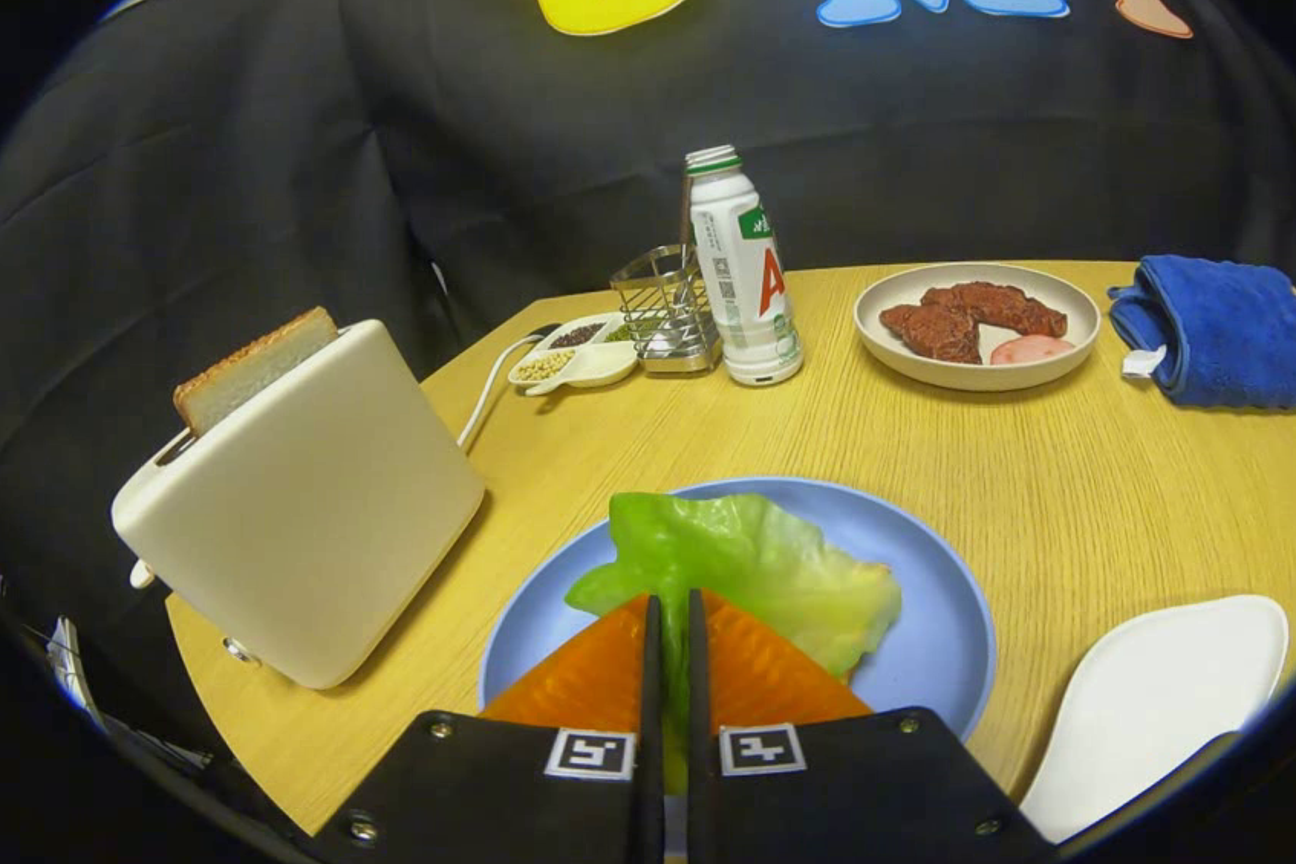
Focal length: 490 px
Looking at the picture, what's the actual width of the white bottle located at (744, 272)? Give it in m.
0.057 m
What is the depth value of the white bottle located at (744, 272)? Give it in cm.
34.0 cm
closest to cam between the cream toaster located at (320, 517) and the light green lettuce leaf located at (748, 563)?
The light green lettuce leaf
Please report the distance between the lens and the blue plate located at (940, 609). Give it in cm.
15.9 cm
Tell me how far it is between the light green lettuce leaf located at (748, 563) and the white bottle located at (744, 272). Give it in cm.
24.7 cm
